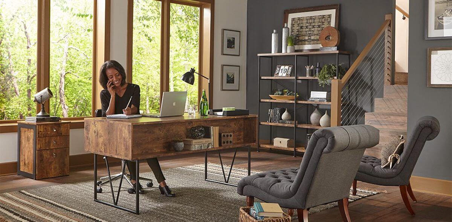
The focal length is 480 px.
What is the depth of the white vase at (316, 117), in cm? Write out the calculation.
Opposite edges: (317, 108), (312, 124)
True size ≈ 27.5 cm
Size in the image = √((317 - 312)² + (124 - 108)²) = 17 px
Depth = focal length · true size / size in the image = 480 · 27.5 / 17 = 776.5 cm
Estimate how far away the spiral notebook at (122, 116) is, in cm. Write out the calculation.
Opposite edges: (105, 116), (142, 116)
True size ≈ 34.3 cm
Size in the image = 142 - 105 = 37 px
Depth = focal length · true size / size in the image = 480 · 34.3 / 37 = 445.0 cm
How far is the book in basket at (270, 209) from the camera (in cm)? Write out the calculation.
Opposite edges: (253, 208), (282, 210)
True size ≈ 19.9 cm
Size in the image = √((282 - 253)² + (210 - 208)²) = 29 px
Depth = focal length · true size / size in the image = 480 · 19.9 / 29 = 329.4 cm
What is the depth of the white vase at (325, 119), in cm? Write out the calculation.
Opposite edges: (325, 110), (325, 127)
True size ≈ 25.9 cm
Size in the image = 127 - 110 = 17 px
Depth = focal length · true size / size in the image = 480 · 25.9 / 17 = 731.3 cm
